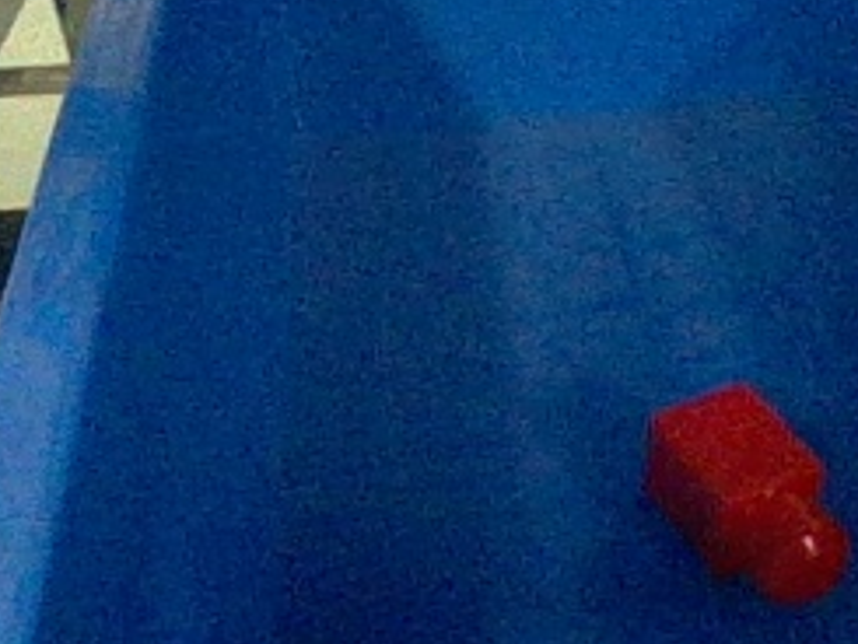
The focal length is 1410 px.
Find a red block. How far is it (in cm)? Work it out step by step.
Pixel: (737, 481)
Edge pixels: (677, 406), (827, 591)
Span in the image = √((827 - 677)² + (591 - 406)²) = 238 px
Physical span ≈ 6.1 cm
Depth = focal length · physical span / span in the image = 1410 · 6.1 / 238 = 36.1 cm
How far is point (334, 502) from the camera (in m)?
0.425
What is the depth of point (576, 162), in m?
0.555
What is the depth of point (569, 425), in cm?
44.0
